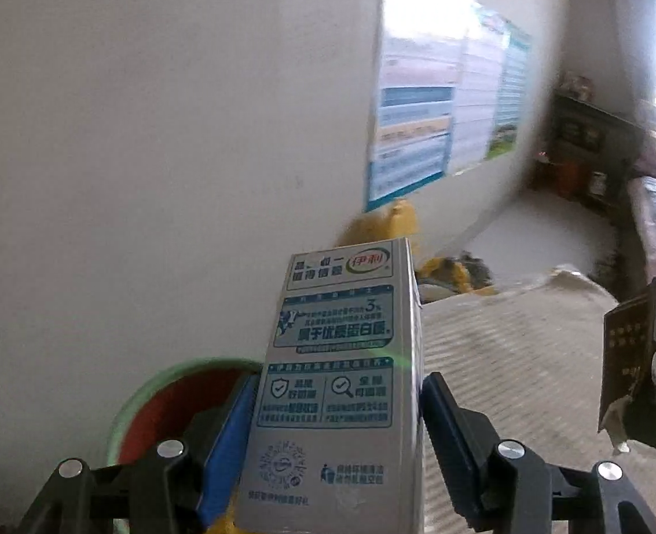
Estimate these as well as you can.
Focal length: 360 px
What's the camera depth reading for the grey milk carton at pixel 341,401?
=> About 9.7 cm
Give the depth of the point at 417,513 relative to the camera.
=> About 7.1 cm
distance from camera to the point at 576,370?
=> About 37.3 cm
Find the real distance, not the image one, between the point at 439,389 and the grey milk carton at pixel 341,401.
=> About 2.9 cm
Work out how far the point at 260,464 is from the point at 353,413.
=> About 3.1 cm
Tell me the distance between the point at 417,513 and the point at 576,370.
=> About 43.8 cm
